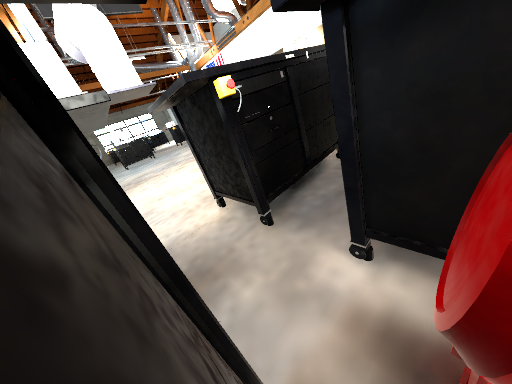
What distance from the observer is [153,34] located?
40.357ft

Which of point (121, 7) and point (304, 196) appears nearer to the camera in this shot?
point (304, 196)

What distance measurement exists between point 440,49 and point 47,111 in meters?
0.68

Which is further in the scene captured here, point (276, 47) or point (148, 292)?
point (276, 47)

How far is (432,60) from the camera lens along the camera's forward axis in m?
0.42

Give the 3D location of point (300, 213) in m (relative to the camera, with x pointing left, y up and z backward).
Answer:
(-0.323, -0.156, -1.341)

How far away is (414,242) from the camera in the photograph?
2.165 ft

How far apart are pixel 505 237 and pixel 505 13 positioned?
1.548 ft

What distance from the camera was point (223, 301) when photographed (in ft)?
3.02

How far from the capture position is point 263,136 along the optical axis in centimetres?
119.9

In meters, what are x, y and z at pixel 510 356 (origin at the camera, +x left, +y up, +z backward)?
(-0.203, -0.131, -0.147)

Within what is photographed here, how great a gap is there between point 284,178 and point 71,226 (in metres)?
1.35

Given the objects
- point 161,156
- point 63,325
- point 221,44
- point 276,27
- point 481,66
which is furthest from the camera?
point 221,44

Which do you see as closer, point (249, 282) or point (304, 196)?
point (249, 282)

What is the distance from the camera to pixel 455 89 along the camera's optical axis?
41.9 cm

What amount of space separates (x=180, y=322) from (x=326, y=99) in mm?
1845

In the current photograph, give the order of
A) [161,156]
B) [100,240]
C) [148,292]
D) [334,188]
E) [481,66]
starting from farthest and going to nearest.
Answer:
[161,156] > [334,188] > [481,66] > [148,292] > [100,240]

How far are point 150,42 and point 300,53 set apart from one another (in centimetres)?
1661.1

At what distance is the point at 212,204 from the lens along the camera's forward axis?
6.483ft

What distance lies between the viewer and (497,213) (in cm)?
19.6

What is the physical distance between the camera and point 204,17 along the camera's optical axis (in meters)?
13.14

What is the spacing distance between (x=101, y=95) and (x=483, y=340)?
3.276ft

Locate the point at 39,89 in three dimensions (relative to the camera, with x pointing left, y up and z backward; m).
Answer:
(0.179, 0.085, -0.153)
